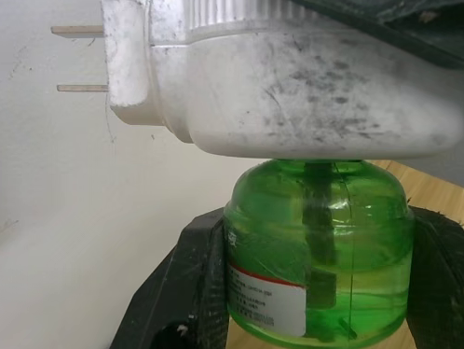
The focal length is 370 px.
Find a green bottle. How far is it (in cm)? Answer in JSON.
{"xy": [320, 231], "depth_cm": 6.6}
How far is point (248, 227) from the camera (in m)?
0.070
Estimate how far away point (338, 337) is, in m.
0.075
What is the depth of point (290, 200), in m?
0.067
